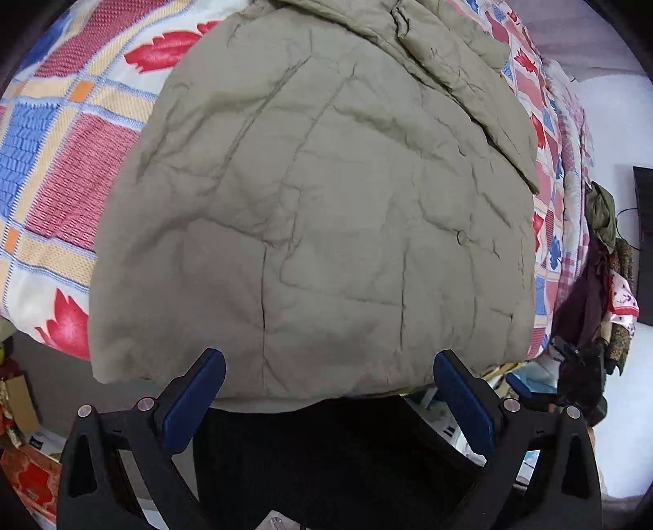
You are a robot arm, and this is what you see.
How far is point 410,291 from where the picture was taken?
186 mm or so.
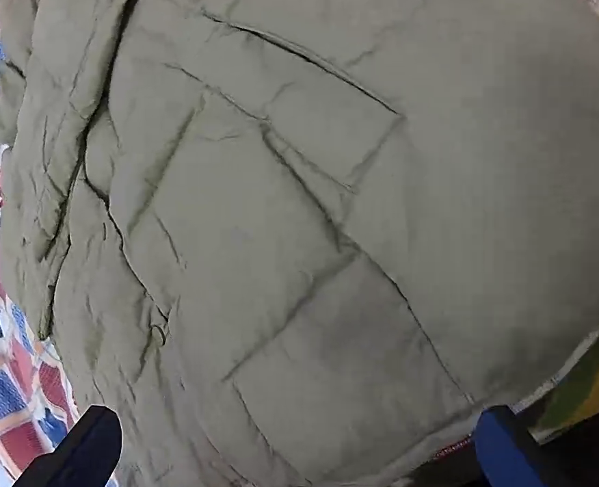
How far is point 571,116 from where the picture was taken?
97 mm or so.
